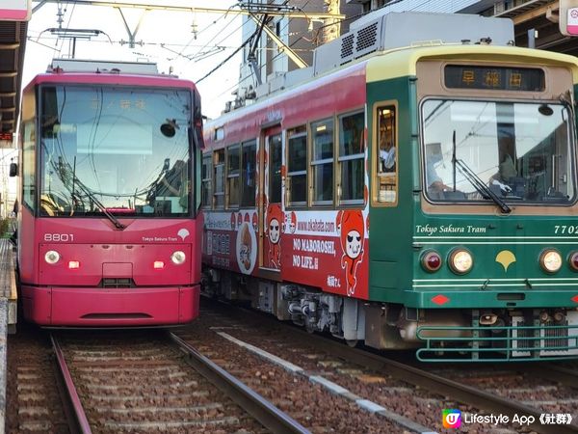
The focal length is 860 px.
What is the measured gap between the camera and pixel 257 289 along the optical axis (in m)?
12.8

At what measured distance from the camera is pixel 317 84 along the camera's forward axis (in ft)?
33.1

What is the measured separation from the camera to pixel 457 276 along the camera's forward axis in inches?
321

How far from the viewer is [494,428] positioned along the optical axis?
21.6 feet

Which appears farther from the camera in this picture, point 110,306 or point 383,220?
point 110,306

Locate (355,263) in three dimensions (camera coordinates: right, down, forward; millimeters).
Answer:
(693, 484, 8922)

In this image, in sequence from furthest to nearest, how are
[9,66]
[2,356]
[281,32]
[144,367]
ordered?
[281,32], [9,66], [144,367], [2,356]

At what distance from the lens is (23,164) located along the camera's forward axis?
10.7m

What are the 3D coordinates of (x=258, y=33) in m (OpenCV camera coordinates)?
(-0.62, -3.77, 17.72)

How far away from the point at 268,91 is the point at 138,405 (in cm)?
641

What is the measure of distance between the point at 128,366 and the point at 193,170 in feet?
8.43

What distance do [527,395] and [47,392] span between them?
4470 millimetres

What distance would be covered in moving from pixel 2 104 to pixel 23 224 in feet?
27.1

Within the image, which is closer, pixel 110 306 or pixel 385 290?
pixel 385 290

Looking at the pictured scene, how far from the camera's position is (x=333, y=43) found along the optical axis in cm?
1060

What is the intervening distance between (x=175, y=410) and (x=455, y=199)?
3.26 metres

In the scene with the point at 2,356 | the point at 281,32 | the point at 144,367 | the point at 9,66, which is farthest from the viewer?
the point at 281,32

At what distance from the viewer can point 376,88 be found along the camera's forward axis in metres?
8.59

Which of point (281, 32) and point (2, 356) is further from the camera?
point (281, 32)

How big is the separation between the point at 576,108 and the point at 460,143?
1.35 meters

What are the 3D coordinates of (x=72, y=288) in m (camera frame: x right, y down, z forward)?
(-2.51, 0.83, 10.02)

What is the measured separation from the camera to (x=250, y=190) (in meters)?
12.6

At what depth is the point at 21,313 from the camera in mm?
13562
